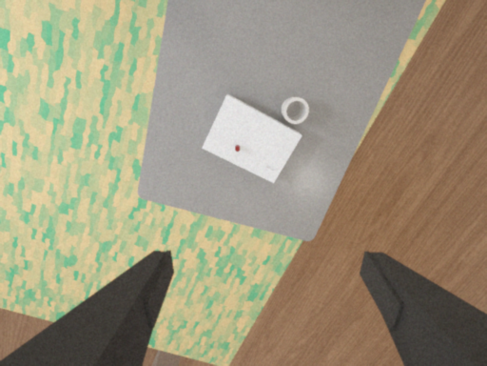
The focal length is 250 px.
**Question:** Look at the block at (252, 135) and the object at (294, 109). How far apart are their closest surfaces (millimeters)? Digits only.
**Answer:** 9

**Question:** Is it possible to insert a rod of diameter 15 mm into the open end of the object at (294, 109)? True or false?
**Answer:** true

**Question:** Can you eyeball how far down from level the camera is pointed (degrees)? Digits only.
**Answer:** 68

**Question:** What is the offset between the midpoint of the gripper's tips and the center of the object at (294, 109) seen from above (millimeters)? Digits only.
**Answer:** 90

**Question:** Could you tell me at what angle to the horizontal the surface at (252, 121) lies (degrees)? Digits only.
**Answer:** 0

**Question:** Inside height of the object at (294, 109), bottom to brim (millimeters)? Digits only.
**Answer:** 37

